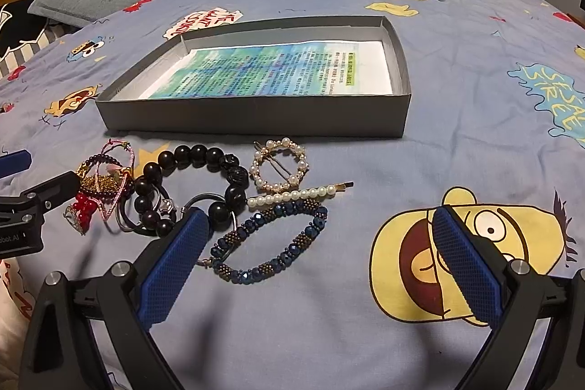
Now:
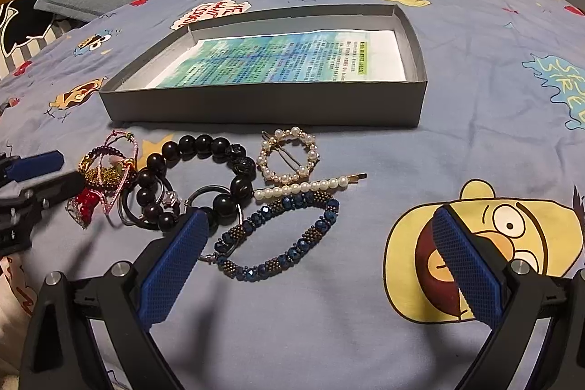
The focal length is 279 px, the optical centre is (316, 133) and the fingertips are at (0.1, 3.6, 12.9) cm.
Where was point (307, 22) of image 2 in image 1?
[297, 33]
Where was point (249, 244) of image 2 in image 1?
[243, 250]
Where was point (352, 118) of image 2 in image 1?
[340, 130]
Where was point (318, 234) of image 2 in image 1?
[308, 239]
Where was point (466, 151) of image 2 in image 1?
[449, 161]
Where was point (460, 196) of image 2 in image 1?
[442, 203]
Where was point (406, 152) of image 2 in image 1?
[391, 162]
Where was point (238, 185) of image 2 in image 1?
[232, 194]
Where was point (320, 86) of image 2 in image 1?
[309, 99]
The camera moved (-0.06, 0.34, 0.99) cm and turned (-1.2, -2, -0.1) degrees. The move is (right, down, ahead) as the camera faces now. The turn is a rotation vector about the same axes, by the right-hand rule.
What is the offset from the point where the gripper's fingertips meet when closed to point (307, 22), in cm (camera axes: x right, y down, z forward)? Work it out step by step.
Match in image 1: (297, 33)
Lens distortion: small
Without the rotation = (297, 33) rotated by (1.2, 2, 0.1) degrees = (307, 27)
Parallax in y = 27 − 22 = 5 px, too small to triangulate
Estimated depth ≈ 33.3 cm
Right of the camera ≈ -1.2 cm
Down from the camera ≈ -14.0 cm
Offset = (right, down, depth) − fingertips = (-1.2, -14.0, 33.3) − (0.1, 3.6, 12.9) = (-1.3, -17.6, 20.4) cm
Between the fingers? no
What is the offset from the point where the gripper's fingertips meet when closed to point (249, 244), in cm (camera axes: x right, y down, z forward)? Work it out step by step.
Match in image 1: (243, 250)
Lens distortion: too large to triangulate
Estimated depth ≈ 14.6 cm
Right of the camera ≈ -3.8 cm
Down from the camera ≈ 6.3 cm
Offset = (right, down, depth) − fingertips = (-3.8, 6.3, 14.6) − (0.1, 3.6, 12.9) = (-3.9, 2.7, 1.7) cm
Between the fingers? no
